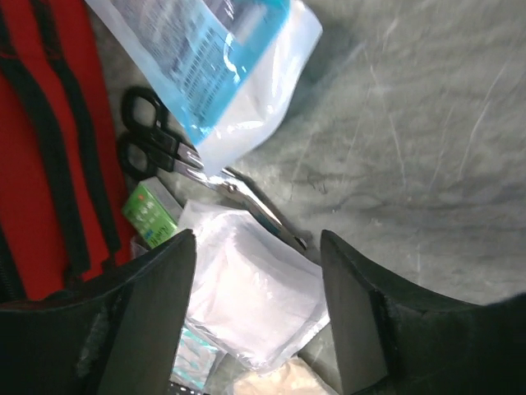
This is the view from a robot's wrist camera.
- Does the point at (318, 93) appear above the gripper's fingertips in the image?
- yes
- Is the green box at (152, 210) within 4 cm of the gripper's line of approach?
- no
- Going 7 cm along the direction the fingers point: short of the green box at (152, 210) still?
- no
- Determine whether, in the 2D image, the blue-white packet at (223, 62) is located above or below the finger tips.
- above
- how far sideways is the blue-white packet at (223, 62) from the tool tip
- 1.7 cm to the left
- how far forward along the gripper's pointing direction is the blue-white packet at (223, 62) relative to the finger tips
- 6.3 cm
